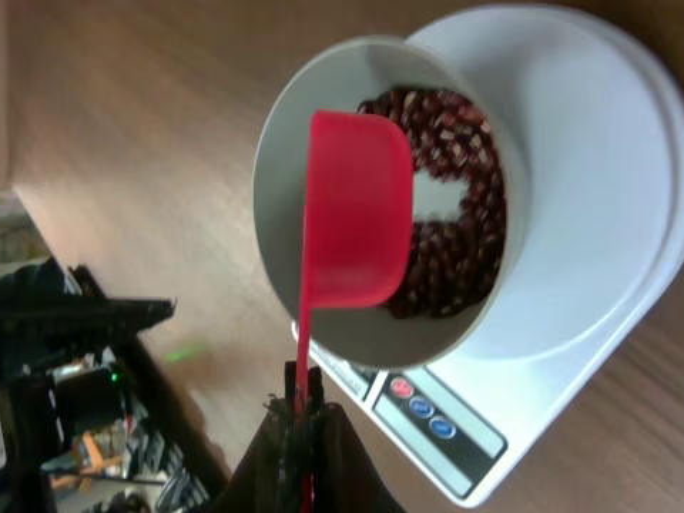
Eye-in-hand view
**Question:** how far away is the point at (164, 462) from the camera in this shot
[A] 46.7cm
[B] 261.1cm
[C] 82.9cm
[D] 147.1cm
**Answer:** A

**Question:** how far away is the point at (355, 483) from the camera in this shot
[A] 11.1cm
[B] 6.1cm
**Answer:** B

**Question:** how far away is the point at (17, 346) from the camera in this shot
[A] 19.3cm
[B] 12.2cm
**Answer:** A

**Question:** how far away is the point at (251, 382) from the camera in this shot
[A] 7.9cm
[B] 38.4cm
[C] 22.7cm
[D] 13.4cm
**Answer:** B

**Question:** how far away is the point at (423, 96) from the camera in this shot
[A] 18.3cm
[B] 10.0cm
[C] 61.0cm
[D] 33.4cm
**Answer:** A

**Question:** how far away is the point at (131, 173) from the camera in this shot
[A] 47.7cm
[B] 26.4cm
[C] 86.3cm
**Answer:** A

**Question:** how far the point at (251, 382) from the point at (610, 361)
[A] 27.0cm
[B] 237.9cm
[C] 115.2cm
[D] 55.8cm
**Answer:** A

